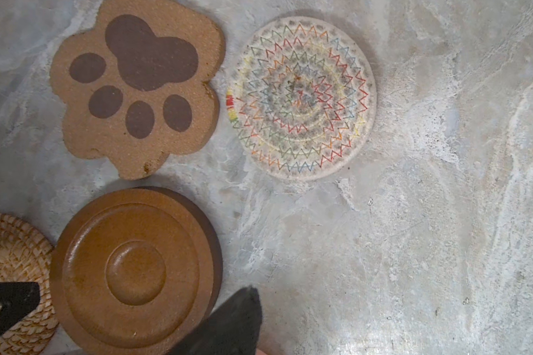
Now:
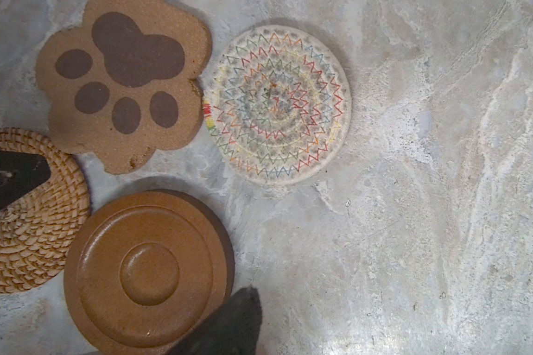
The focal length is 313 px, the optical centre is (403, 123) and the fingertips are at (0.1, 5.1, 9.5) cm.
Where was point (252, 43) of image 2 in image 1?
[277, 34]
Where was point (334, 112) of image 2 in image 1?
[359, 107]
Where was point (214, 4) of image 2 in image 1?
out of view
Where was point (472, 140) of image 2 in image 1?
[500, 141]
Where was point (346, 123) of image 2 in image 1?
[371, 119]
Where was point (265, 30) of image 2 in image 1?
[290, 21]
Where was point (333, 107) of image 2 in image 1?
[357, 102]
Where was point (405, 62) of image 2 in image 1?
[432, 57]
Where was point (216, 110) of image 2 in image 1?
[238, 101]
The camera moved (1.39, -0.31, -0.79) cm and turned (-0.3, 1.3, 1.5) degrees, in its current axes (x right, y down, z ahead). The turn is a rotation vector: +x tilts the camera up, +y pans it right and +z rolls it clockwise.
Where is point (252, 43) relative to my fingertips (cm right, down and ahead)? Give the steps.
Same point in image 1: (277, 34)
Lens distortion: small
Corrected for the turn = (277, 34) rotated by (0.3, -1.3, -1.5) degrees = (266, 35)
Shift in x = 266 − 252 = 14 px
Pixels from centre = 266 − 403 = -137 px
Depth = (focal length × move right − pixels from centre × move ahead) ÷ shift = (313 × 1.39 − (-137) × (-0.79)) ÷ 14 = (435.07 − 108.23) ÷ 14 = 326.84 ÷ 14 = 23.3 cm
Right of the camera ≈ -11.3 cm
Down from the camera ≈ -5.6 cm
Offset = (right, down, depth) − fingertips = (-11.3, -5.6, 23.3) − (0.1, 5.1, 9.5) = (-11.4, -10.7, 13.8) cm
Is that point where the fingertips would close? no
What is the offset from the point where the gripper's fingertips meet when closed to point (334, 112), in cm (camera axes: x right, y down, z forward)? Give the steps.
Same point in image 1: (359, 107)
Lens distortion: small
Corrected for the turn = (359, 107) rotated by (0.3, -1.3, -1.5) degrees = (351, 107)
Shift in x = 351 − 334 = 17 px
Pixels from centre = 351 − 403 = -52 px
Depth = (focal length × move right − pixels from centre × move ahead) ÷ shift = (313 × 1.39 − (-52) × (-0.79)) ÷ 17 = (435.07 − 41.08) ÷ 17 = 393.99 ÷ 17 = 23.2 cm
Right of the camera = (x − centre x) × depth ÷ focal length = (334 − 403) × 23.2 ÷ 313 = -5.1 cm
Down from the camera = (y − centre y) × depth ÷ focal length = (112 − 123) × 23.2 ÷ 313 = -0.8 cm
Offset = (right, down, depth) − fingertips = (-5.1, -0.8, 23.2) − (0.1, 5.1, 9.5) = (-5.2, -5.9, 13.7) cm
Is that point where the fingertips would close? no
